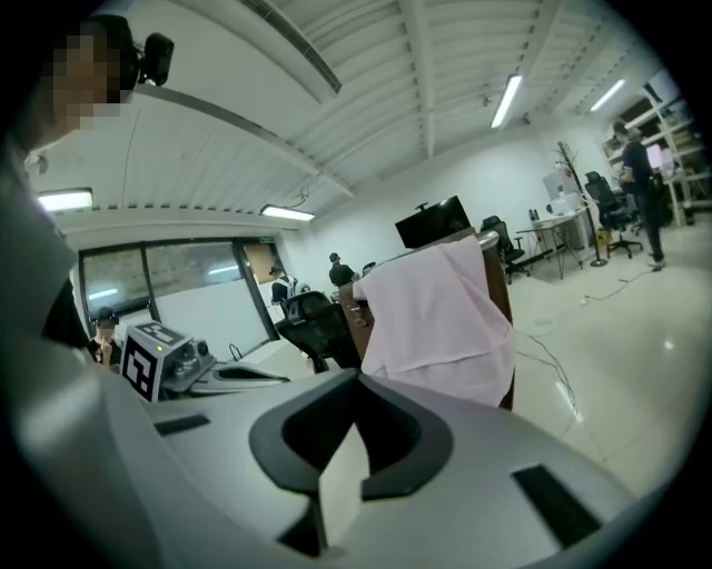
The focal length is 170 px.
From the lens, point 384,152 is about two hundred fifty-four centimetres away.
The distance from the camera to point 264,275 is three hundred eighteen centimetres.
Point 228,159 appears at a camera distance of one hundred forty-three centimetres.
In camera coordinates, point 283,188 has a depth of two hundred fifty-one centimetres.
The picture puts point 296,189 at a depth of two hundred seventy centimetres.
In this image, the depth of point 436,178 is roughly two hundred eighty-four centimetres.
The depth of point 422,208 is two hundred seventy-nine centimetres.
